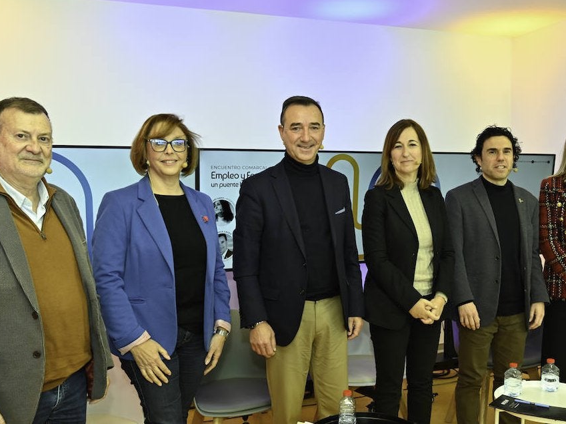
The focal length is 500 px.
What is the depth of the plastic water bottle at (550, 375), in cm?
235.5
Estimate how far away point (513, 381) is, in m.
2.303
